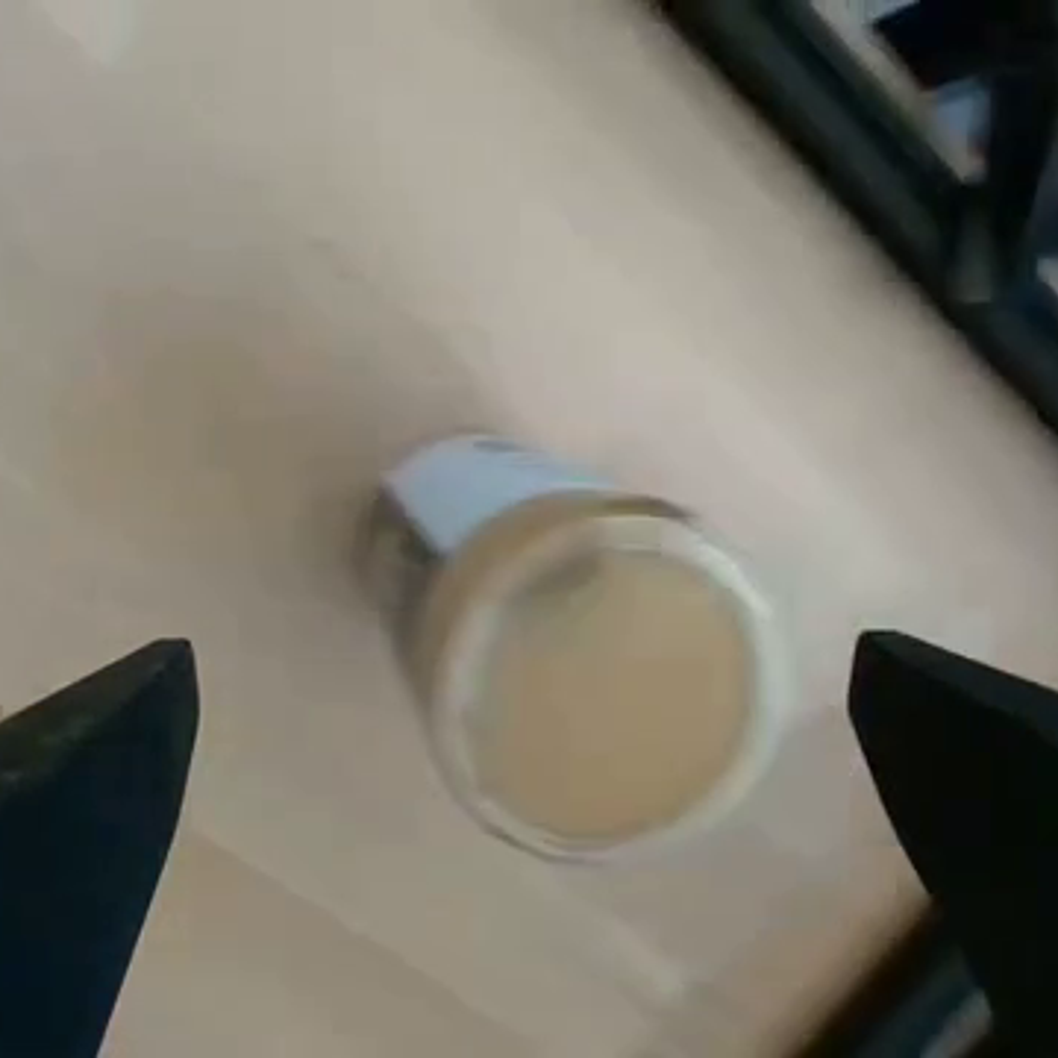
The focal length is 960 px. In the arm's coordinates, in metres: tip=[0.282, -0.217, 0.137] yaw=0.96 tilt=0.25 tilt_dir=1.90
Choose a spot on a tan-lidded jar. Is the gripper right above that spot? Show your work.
Tan-lidded jar: pixel (586, 633)
Spot straight below the gripper: (458, 619)
Error right in the image ≈ 0.019 m
Error up in the image ≈ -0.003 m
Image right, in the arm's axes = (cos(yaw), sin(yaw)) = (cos(0.96), sin(0.96)) = (0.574, 0.819)
Image up, in the arm's axes = (-sin(yaw), cos(yaw)) = (-0.819, 0.574)
Move = error right * image right + error up * image up = 0.019 * (0.574, 0.819) + (-0.003) * (-0.819, 0.574) = (0.013, 0.014) m
Target = tip + move = (0.282, -0.217) + (0.013, 0.014) = (0.295, -0.203) m
Length of the move = sqrt(0.013^2 + 0.014^2) = 0.019 m
Lined up (within 0.02 m)? 0.019 < 0.02, so yes
